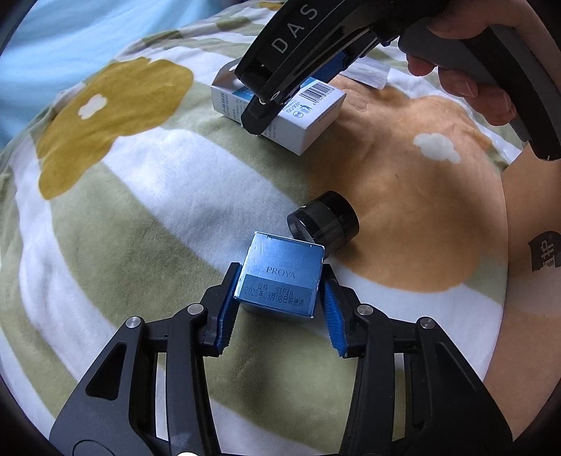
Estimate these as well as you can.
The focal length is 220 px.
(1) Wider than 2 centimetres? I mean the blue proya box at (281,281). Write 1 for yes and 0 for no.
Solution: 1
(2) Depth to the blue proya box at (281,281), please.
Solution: 9.4 centimetres.
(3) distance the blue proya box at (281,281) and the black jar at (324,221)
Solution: 4.2 centimetres.
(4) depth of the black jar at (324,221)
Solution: 11.7 centimetres.
